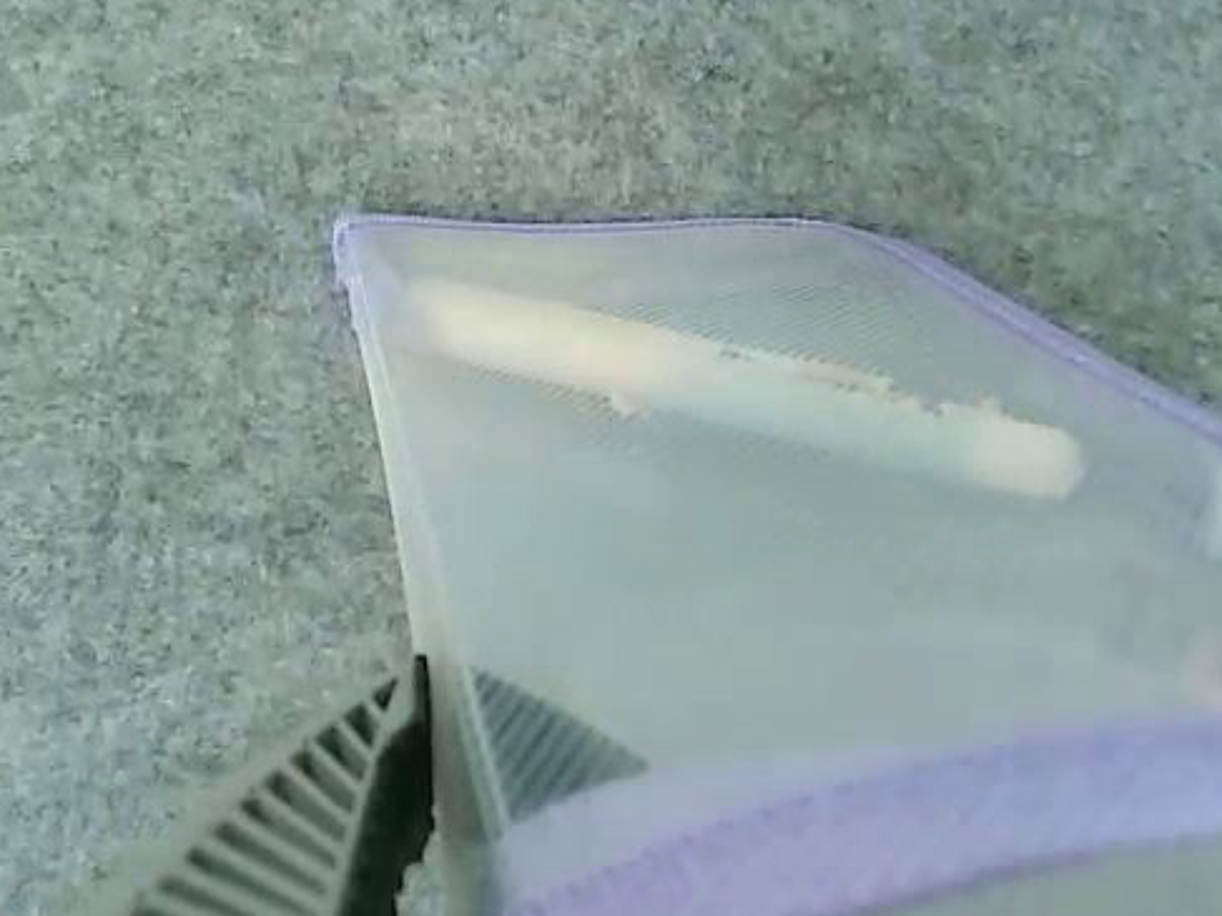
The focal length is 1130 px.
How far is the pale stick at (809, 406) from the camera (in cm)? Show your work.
Actual size ≈ 14.9 cm
Edges: (416, 322), (1086, 466)
Size in the image = sqrt((1086 - 416)^2 + (466 - 322)^2) = 685 px
Depth = focal length * actual size / size in the image = 1130 * 14.9 / 685 = 24.6 cm
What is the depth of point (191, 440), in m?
0.260
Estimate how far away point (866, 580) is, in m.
0.220
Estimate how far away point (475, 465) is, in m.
0.230
